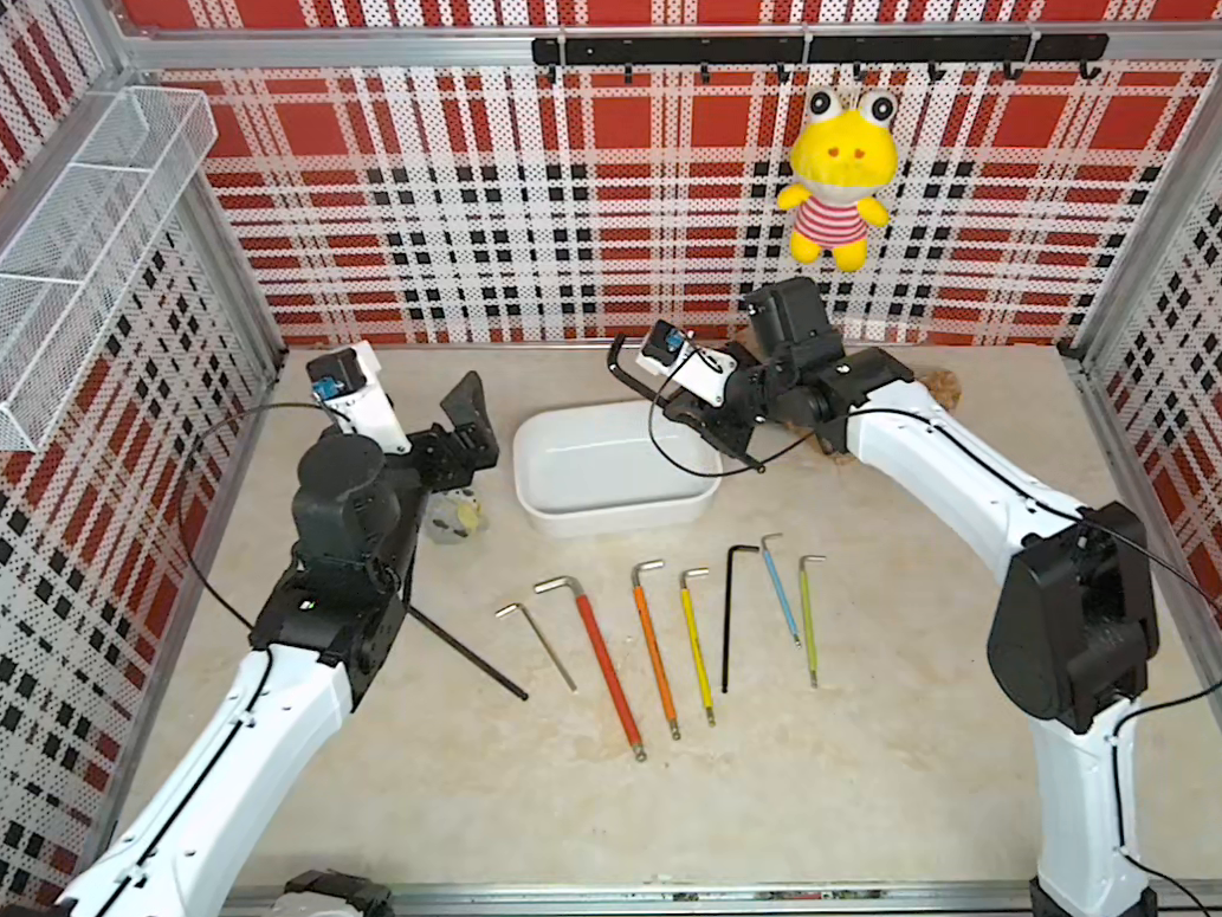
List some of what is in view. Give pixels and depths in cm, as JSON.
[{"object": "orange handled hex key", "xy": [654, 648], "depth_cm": 94.2}, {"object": "yellow handled hex key", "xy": [694, 634], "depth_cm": 95.7}, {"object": "red handled hex key", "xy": [592, 628], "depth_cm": 96.2}, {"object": "small silver hex key", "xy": [513, 606], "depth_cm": 97.7}, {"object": "yellow frog plush toy", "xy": [842, 153], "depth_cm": 93.0}, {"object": "long black hex key", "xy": [412, 612], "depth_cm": 97.6}]
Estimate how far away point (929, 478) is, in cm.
62.1
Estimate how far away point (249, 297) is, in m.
1.19
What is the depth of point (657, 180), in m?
1.09
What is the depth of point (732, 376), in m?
0.82
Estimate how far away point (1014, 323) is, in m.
1.25
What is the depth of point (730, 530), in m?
1.06
